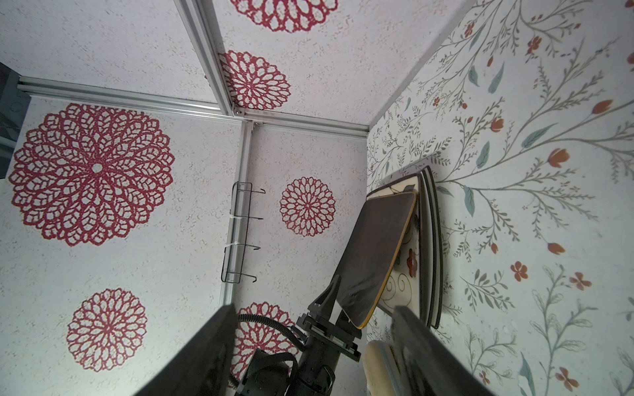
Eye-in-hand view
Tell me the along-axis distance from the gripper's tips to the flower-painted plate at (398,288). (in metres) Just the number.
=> 0.202
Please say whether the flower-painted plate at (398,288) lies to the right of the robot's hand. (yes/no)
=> Yes
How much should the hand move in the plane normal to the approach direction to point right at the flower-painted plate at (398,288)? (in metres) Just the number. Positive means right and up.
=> (0.143, -0.214)
